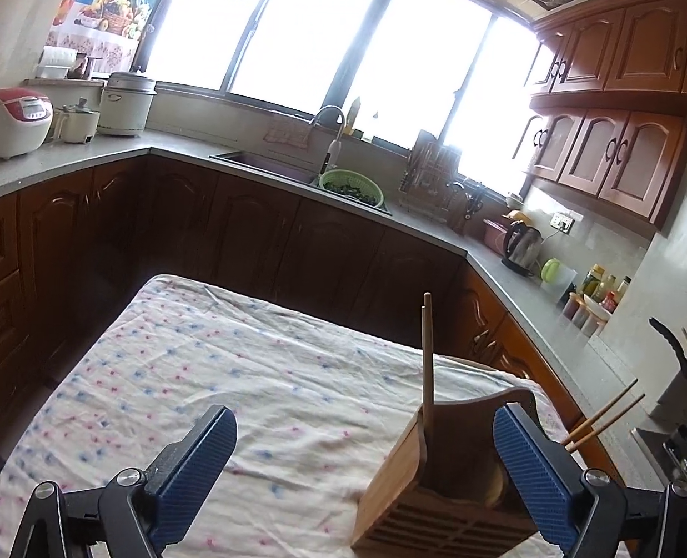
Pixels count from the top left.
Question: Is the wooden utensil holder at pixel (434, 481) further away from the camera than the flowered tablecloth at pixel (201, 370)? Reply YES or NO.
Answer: NO

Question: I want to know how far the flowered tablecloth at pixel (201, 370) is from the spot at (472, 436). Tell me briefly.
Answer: Looks like 31 cm.

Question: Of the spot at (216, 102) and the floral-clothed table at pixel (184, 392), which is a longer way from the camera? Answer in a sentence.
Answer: The spot at (216, 102), it's more distant.

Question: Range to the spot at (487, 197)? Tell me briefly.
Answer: Depth: 181 cm.

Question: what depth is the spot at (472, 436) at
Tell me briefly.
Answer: 24 cm, roughly.

